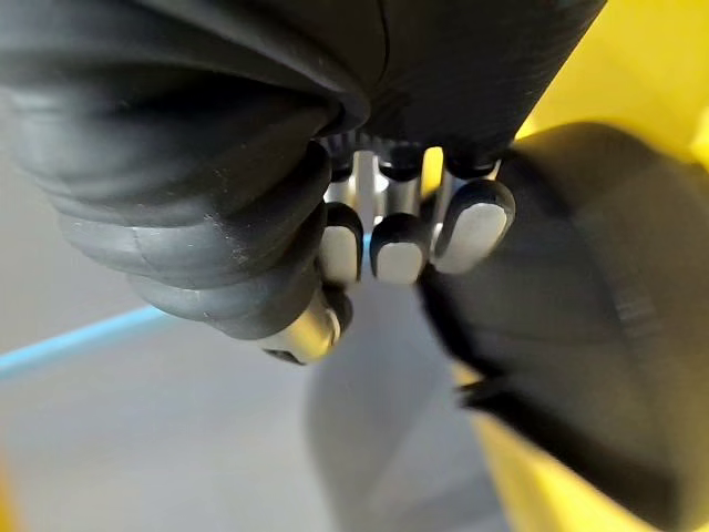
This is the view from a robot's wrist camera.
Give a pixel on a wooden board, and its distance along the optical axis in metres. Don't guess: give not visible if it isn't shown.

not visible

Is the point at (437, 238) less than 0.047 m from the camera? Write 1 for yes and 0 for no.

0

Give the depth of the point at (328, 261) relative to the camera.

0.10 m

